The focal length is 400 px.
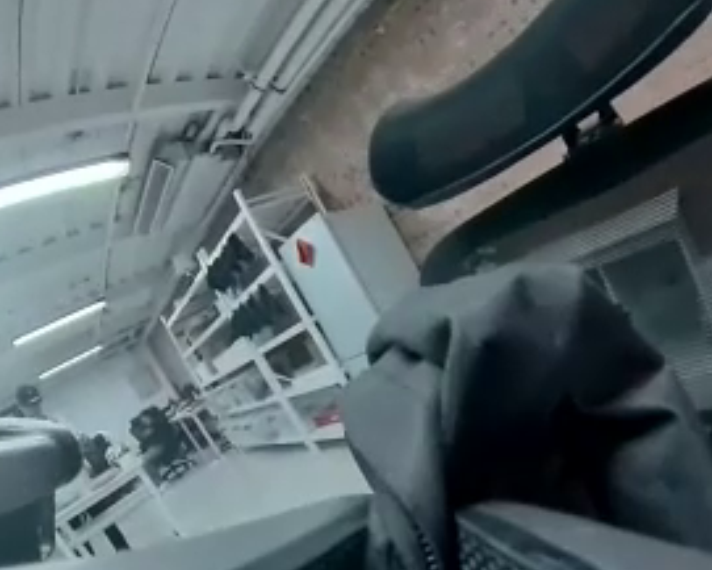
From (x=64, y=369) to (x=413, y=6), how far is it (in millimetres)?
5485

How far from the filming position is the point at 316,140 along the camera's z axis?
9.072 feet

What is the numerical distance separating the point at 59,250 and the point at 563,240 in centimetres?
427.7

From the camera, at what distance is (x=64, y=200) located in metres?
2.887

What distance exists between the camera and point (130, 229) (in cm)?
392.0

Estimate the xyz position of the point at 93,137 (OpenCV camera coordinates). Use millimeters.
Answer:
(-1815, -1001, 2448)

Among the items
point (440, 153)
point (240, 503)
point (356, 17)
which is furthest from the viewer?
point (240, 503)

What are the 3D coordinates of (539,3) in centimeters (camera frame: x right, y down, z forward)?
(81.2, -132.6, 150.1)

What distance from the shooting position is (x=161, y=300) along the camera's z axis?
16.431 ft

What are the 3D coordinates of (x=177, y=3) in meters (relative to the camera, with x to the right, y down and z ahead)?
(-0.995, -1.499, 1.838)

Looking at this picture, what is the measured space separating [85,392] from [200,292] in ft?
8.527

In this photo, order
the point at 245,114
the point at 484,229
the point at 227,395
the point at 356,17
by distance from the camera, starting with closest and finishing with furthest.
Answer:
the point at 484,229, the point at 356,17, the point at 245,114, the point at 227,395

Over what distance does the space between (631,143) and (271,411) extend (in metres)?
3.578

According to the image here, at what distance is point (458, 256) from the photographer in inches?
18.90

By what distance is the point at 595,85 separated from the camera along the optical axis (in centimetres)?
24.5

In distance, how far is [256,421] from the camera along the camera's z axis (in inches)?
148.05

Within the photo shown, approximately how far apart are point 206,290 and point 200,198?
880 millimetres

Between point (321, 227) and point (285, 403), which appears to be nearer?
point (321, 227)

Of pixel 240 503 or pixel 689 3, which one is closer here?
pixel 689 3

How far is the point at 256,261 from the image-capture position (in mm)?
2863

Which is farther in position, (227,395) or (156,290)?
(156,290)

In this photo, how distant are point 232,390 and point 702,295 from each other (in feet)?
13.244

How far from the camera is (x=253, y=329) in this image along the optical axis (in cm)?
302.7
